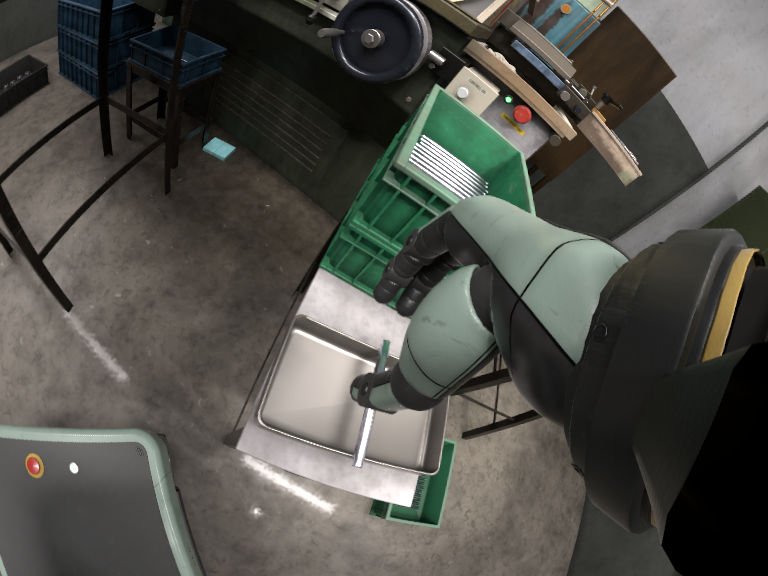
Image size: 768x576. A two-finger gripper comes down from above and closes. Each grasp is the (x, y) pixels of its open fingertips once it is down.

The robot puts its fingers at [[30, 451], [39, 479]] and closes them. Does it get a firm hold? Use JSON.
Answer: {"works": true}

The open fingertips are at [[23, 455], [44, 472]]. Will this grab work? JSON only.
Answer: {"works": true}

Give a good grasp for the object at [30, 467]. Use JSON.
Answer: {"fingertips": [[27, 445], [42, 485]]}

